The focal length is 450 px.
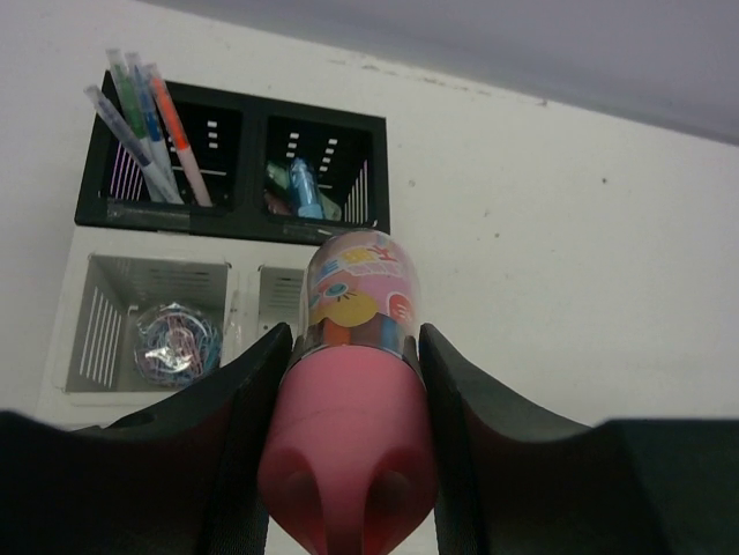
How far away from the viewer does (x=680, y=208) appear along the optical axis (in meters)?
0.583

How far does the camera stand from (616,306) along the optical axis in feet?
1.644

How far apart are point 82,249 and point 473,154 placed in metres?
0.403

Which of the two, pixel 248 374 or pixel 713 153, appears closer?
pixel 248 374

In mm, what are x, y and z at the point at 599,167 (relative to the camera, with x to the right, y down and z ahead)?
(283, -144, 566)

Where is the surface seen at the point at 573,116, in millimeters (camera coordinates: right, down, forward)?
(256, -214, 582)

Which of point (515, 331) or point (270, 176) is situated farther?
point (515, 331)

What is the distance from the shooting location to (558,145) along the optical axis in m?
0.557

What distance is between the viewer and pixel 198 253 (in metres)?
0.260

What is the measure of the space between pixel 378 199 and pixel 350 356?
201 mm

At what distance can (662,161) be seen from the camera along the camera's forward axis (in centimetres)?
60.3

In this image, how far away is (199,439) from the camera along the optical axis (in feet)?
0.225

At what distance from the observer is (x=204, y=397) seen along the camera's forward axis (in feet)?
0.289

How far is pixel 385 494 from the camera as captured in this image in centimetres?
10.4

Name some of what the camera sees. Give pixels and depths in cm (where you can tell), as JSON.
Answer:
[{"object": "black grid rack", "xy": [237, 156]}, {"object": "pink patterned tube", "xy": [352, 382], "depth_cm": 11.2}]

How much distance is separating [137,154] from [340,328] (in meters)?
0.227

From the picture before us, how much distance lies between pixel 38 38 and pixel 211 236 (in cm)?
32.3

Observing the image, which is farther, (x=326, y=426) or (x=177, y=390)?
(x=177, y=390)
